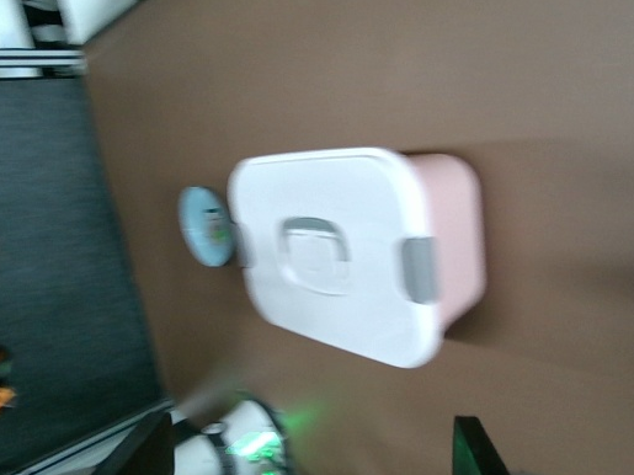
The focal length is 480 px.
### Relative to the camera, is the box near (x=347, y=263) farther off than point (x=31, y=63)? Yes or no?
No

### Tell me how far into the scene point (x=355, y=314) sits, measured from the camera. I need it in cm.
52.8 cm

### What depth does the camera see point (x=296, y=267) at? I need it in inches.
23.6 in

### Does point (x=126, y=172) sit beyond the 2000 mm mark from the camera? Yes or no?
No

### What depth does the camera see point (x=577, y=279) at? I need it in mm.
484 mm

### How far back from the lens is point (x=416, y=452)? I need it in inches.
29.5 in

